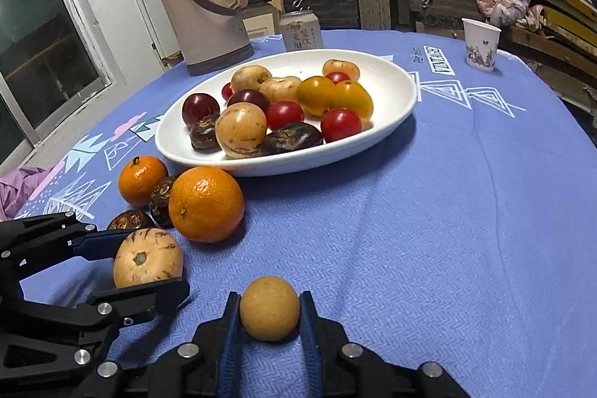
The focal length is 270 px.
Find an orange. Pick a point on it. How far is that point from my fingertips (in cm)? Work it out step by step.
Where the fingertips would meet: at (270, 308), depth ≈ 12.9 cm
Orange: at (206, 200), depth ≈ 14.2 cm
Ahead = object depth - fingertip depth = 14.2 - 12.9 = 1.3 cm
Right of the fingertips ≈ -3.5 cm
Down from the fingertips ≈ -5.5 cm
Distance = √(ahead² + right² + down²) = √(1.3² + (-3.5)² + (-5.5)²) = 6.6 cm
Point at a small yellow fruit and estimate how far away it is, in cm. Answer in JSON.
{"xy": [269, 306], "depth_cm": 10.5}
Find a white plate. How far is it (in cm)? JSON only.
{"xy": [392, 89], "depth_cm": 21.2}
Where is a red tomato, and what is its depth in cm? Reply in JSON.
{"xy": [341, 122], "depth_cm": 16.4}
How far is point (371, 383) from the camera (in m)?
0.062
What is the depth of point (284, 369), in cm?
11.1
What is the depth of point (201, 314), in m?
0.140
